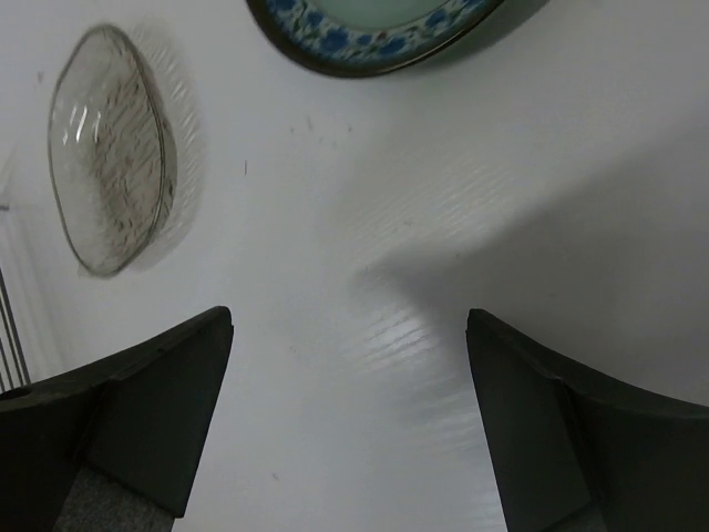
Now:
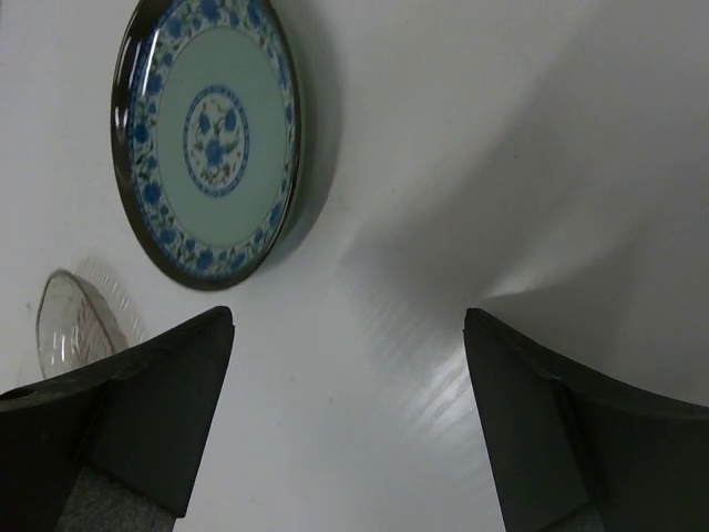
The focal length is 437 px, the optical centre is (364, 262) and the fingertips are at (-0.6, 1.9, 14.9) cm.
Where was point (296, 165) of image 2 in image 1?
out of view
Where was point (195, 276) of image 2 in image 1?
[318, 57]
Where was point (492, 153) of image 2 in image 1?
out of view
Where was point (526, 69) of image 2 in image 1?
out of view
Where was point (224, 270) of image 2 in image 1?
[366, 56]
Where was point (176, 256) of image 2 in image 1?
[292, 29]
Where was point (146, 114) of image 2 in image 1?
out of view
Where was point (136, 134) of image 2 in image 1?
out of view
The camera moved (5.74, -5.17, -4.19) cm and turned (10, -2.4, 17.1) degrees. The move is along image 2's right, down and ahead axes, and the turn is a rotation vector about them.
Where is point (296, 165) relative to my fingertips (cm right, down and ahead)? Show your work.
In image 1: out of view, so can't triangulate
Depth by eye ≈ 17.5 cm
Right of the camera = (x - centre x) × depth / focal length = (296 - 364) × 17.5 / 437 = -2.7 cm
Down from the camera = (y - centre y) × depth / focal length = (165 - 262) × 17.5 / 437 = -3.9 cm
From the fingertips = (right, down, depth) - fingertips = (-2.7, -3.9, 17.5) - (-0.6, 1.9, 14.9) = (-2.1, -5.8, 2.6) cm
Is that point where the fingertips would close? no
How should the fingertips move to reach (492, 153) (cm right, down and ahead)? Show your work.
In image 1: out of view, so can't triangulate
Depth by eye ≈ 13.8 cm
Right of the camera = (x - centre x) × depth / focal length = (492 - 364) × 13.8 / 437 = 4.0 cm
Down from the camera = (y - centre y) × depth / focal length = (153 - 262) × 13.8 / 437 = -3.4 cm
From the fingertips = (right, down, depth) - fingertips = (4.0, -3.4, 13.8) - (-0.6, 1.9, 14.9) = (4.6, -5.3, -1.1) cm
Is that point where the fingertips would close? no
